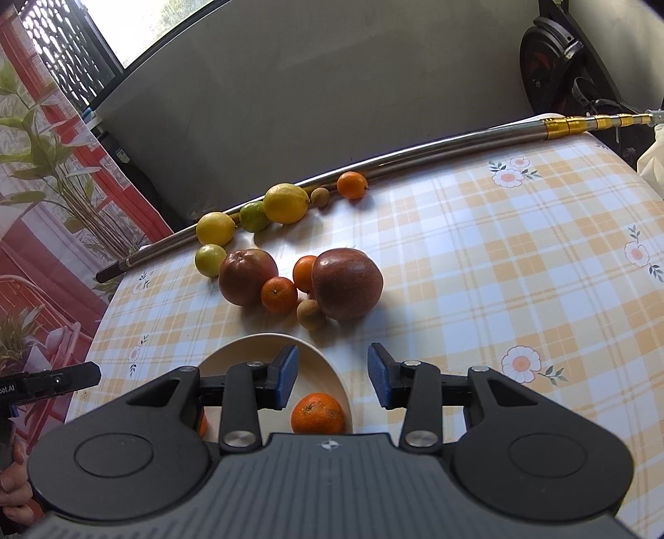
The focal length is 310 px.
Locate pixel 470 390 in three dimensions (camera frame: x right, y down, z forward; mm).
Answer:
(43, 36, 84)

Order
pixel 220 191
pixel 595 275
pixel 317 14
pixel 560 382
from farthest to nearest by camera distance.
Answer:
pixel 220 191 → pixel 317 14 → pixel 595 275 → pixel 560 382

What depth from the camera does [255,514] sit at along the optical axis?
3.8 centimetres

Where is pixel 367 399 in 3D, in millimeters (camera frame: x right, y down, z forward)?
(29, 98, 228)

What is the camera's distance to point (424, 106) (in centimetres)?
120.8

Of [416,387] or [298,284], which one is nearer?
[416,387]

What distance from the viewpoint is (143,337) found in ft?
1.342

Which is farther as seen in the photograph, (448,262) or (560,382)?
(448,262)

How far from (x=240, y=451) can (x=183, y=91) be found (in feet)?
5.263

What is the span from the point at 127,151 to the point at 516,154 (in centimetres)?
184.3

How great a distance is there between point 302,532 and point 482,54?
1.503m

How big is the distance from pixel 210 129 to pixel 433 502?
1630mm

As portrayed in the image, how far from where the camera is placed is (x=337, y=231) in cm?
37.7

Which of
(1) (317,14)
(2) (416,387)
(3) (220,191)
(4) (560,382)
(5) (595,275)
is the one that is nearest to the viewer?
(2) (416,387)

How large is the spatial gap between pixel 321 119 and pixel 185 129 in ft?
2.301

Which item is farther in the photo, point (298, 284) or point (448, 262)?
point (298, 284)

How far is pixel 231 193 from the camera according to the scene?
162.9 centimetres

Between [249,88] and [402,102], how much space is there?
690 millimetres

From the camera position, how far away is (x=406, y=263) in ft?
0.983

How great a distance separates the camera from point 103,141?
1234mm

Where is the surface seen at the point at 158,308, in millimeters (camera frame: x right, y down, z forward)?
(-275, 56, 442)

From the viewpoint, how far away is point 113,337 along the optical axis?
0.453 metres

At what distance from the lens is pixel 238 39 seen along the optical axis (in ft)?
3.310
